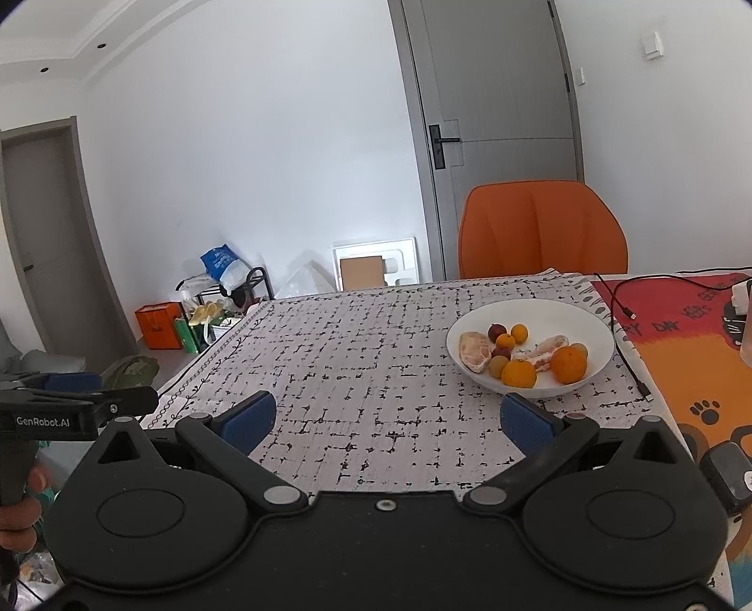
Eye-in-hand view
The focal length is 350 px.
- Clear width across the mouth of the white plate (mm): 186
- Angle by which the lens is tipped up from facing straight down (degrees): 67
